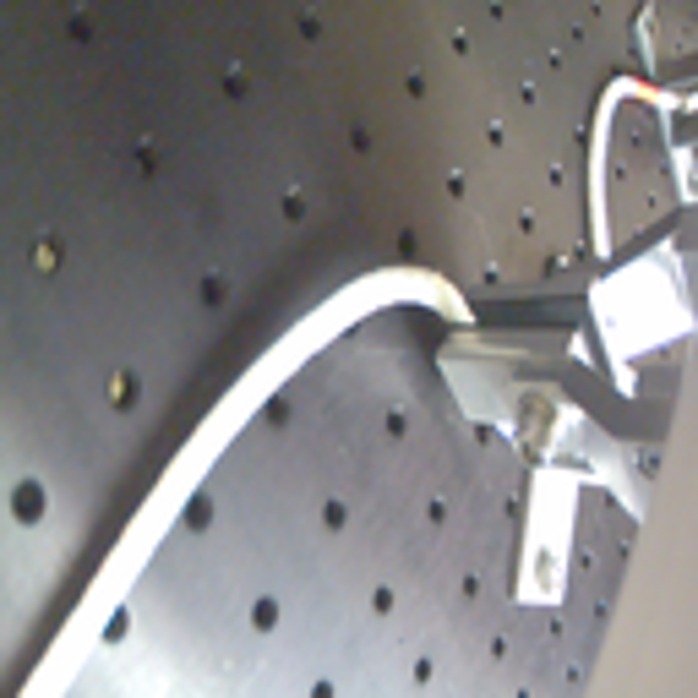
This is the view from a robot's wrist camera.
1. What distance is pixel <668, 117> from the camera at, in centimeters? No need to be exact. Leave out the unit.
26
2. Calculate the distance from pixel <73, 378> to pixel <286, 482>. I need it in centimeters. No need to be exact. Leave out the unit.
5
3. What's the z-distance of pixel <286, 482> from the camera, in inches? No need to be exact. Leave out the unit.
5
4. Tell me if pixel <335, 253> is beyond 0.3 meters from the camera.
no
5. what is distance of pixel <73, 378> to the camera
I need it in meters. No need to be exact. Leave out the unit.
0.10
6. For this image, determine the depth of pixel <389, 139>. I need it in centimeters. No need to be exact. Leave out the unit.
15
